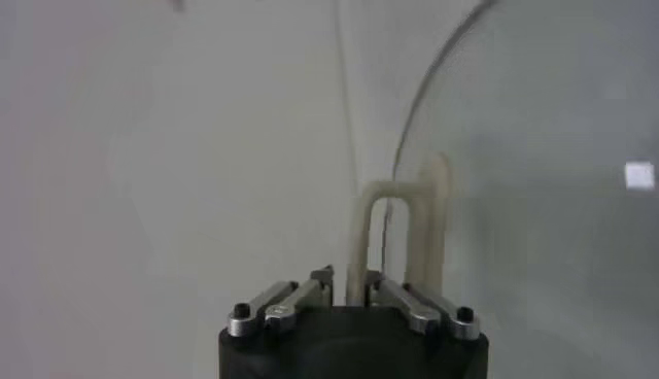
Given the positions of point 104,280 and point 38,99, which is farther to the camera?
point 104,280

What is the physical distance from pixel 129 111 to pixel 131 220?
6.57 inches

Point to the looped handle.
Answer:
(395, 237)

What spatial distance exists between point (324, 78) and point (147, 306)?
46.5cm

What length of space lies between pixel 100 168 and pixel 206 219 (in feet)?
0.57

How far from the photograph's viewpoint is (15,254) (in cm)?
50.7

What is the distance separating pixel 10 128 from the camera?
1.584 feet

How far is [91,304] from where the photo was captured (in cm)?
53.2

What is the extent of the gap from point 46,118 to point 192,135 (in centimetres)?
20.3

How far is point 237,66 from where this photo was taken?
51.9cm

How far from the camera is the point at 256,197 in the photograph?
545 mm

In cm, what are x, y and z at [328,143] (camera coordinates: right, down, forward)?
(-0.3, -7.6, 54.9)

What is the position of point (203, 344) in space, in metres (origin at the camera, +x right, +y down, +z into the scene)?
(-0.215, 0.258, 0.566)

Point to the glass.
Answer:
[536,207]

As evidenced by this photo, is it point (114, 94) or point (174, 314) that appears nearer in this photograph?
point (114, 94)

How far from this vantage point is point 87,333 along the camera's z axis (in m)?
0.54

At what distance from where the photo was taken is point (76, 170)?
50.4 centimetres

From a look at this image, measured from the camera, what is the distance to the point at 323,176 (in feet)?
1.81
